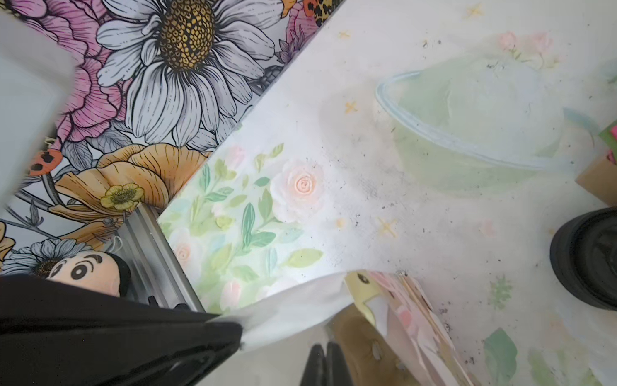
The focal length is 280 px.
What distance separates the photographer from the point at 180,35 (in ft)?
1.33

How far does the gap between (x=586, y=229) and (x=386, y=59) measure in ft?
1.05

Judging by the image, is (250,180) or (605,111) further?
(250,180)

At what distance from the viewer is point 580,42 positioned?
1.069 ft

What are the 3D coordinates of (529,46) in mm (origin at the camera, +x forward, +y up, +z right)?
(348, 179, 290)

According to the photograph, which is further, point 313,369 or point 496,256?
point 496,256

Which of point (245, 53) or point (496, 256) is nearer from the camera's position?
point (496, 256)

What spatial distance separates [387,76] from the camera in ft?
1.37

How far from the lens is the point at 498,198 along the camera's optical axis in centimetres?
31.5

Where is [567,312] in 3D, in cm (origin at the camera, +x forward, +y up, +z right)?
(26.3, -11.3, 26.2)

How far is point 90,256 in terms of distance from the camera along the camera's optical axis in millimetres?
455

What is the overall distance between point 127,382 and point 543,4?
1.786 feet

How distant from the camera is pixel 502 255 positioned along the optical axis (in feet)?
0.98

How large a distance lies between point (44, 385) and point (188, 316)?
50 millimetres

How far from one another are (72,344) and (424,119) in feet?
1.30

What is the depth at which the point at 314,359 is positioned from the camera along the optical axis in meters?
0.08

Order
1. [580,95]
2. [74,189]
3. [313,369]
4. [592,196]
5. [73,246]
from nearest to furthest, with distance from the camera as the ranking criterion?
[313,369] → [592,196] → [580,95] → [74,189] → [73,246]

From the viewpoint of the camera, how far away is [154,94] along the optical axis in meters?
0.43

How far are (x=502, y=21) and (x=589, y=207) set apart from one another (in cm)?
25.6

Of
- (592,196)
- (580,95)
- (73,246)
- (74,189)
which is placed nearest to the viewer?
(592,196)

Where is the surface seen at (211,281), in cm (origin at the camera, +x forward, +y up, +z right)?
(43.6, -12.7, -14.7)

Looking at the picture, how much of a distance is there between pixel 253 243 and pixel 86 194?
10.98 inches

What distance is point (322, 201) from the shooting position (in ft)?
1.32
